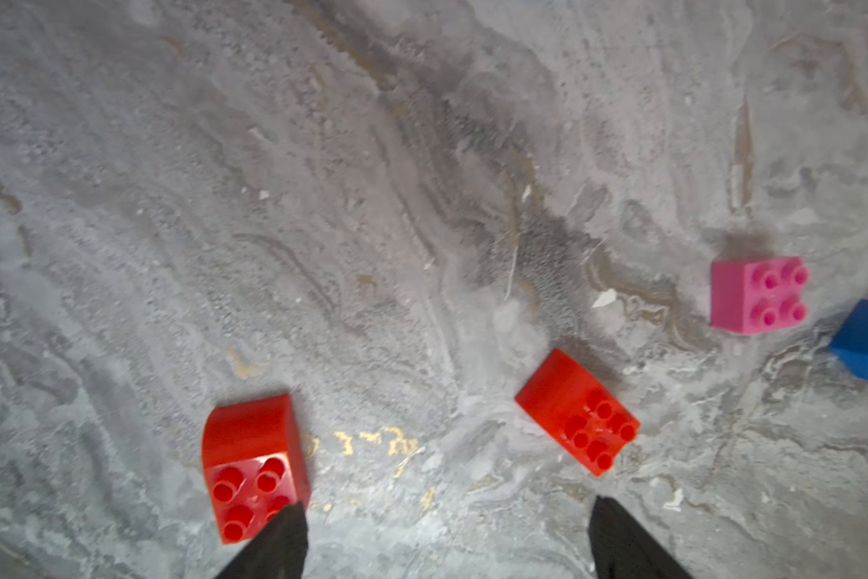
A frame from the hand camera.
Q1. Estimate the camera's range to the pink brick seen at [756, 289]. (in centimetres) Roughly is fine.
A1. 17

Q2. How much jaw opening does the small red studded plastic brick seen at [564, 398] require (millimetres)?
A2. 30

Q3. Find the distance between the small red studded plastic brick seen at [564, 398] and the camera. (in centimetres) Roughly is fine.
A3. 16

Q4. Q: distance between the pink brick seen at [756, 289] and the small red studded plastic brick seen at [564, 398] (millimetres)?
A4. 101

